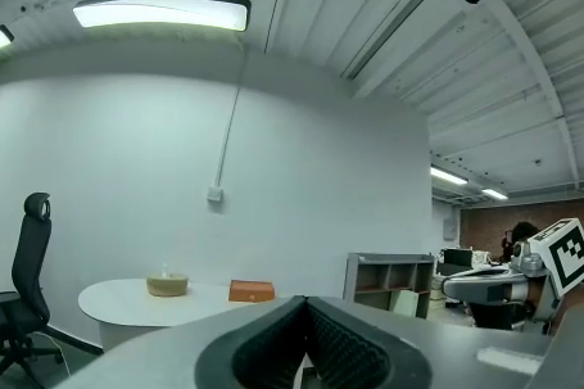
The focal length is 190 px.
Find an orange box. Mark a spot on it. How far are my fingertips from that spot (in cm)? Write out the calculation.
Where the fingertips would meet: at (314, 294), depth: about 11.0 cm
Orange box: at (252, 292), depth: about 98.5 cm
Ahead = object depth - fingertip depth = 98.5 - 11.0 = 87.5 cm
Right of the fingertips: about -27.2 cm
Down from the fingertips: about 41.7 cm
Straight-line distance = sqrt(ahead^2 + right^2 + down^2) = sqrt(87.5^2 + (-27.2)^2 + 41.7^2) = 100.7 cm
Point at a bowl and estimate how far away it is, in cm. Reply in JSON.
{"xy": [167, 285], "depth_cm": 83.2}
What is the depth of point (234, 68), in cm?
131.1
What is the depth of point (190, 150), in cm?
118.3
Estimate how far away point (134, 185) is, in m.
1.055
